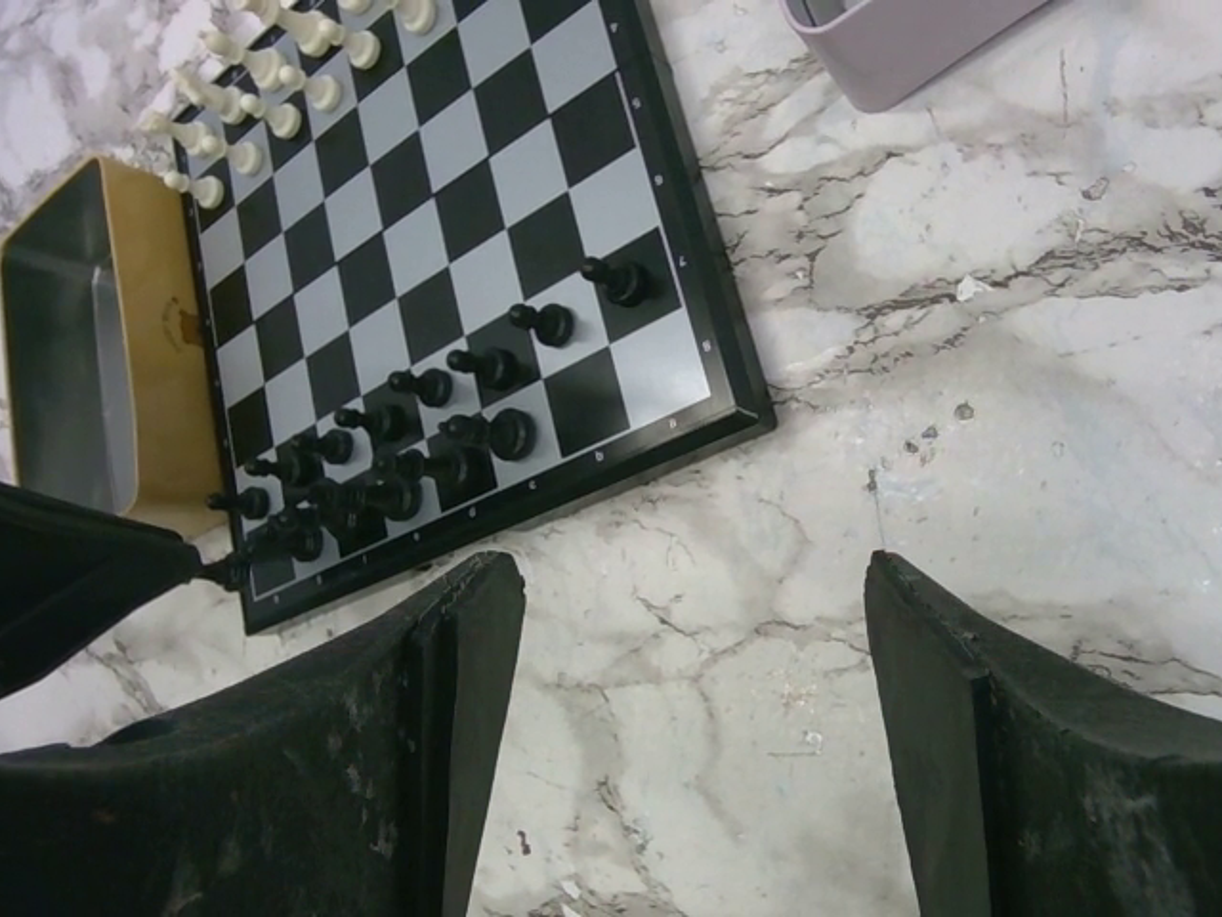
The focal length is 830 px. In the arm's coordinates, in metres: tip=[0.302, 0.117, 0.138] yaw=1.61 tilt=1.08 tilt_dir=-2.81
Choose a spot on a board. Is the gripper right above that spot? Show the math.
Board: pixel (491, 167)
Going straight down, the gripper lands at: (895, 569)
Gap right in the picture ≈ -0.148 m
Gap up in the picture ≈ 0.159 m
Picture right, in the arm's axes = (cos(yaw), sin(yaw)) = (cos(1.61), sin(1.61)) = (-0.039, 0.999)
Picture up, in the arm's axes = (-sin(yaw), cos(yaw)) = (-0.999, -0.039)
Move = gap right × picture right + gap up × picture up = -0.148 × (-0.039, 0.999) + 0.159 × (-0.999, -0.039) = (-0.153, -0.154) m
Target = tip + move = (0.302, 0.117) + (-0.153, -0.154) = (0.149, -0.037) m
Length of the move = √((-0.153)² + (-0.154)²) = 0.217 m
Lined up (within 0.02 m)? 0.217 ≥ 0.02, so no
